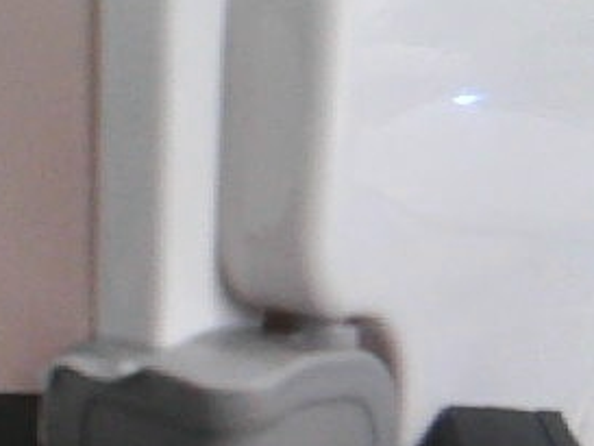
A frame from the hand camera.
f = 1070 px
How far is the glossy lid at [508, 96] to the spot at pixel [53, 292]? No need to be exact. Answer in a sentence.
It's about 5cm.
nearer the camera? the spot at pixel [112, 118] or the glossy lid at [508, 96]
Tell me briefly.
The spot at pixel [112, 118], I think.
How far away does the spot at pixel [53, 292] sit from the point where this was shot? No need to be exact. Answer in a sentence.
The depth is 10cm.
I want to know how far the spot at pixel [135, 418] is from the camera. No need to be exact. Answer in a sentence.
Its depth is about 9cm.
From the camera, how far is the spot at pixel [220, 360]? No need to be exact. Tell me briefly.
9cm, roughly.
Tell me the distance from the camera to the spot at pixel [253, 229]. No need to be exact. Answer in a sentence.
That's 9cm.
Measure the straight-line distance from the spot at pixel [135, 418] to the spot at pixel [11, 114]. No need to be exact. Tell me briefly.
Around 3cm.
